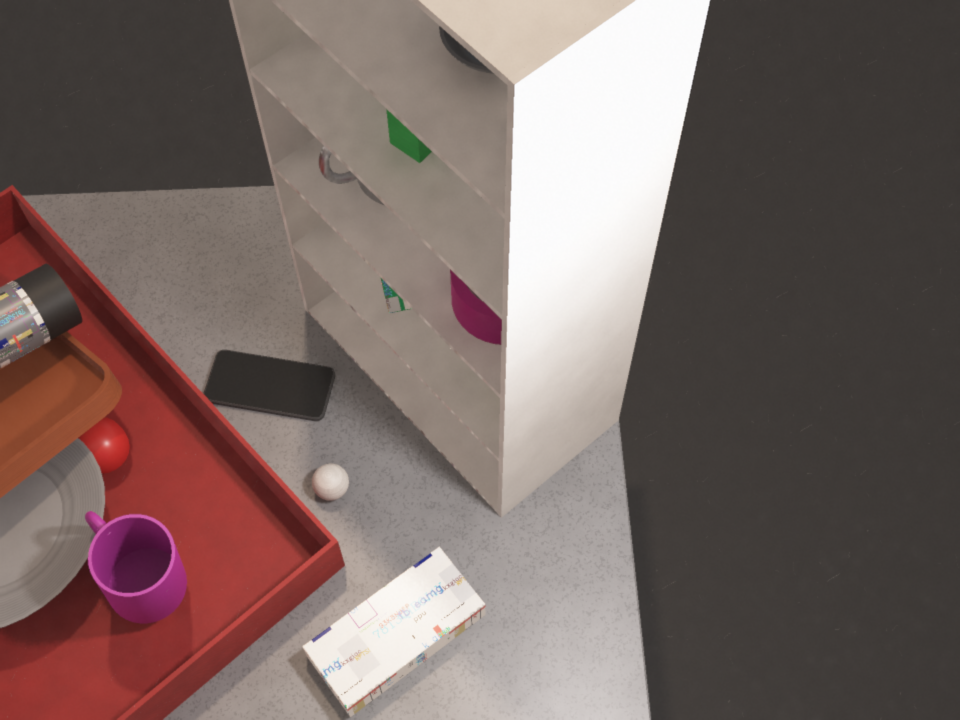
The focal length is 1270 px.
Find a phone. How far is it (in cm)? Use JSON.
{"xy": [270, 385], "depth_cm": 144.2}
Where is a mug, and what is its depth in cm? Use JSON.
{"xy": [136, 566], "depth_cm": 130.6}
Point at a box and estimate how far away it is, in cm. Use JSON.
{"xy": [394, 631], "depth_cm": 127.6}
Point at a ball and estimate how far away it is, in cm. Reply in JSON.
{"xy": [330, 482], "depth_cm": 135.3}
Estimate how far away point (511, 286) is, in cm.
95.4
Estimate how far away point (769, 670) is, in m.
2.129
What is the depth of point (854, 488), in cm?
228.3
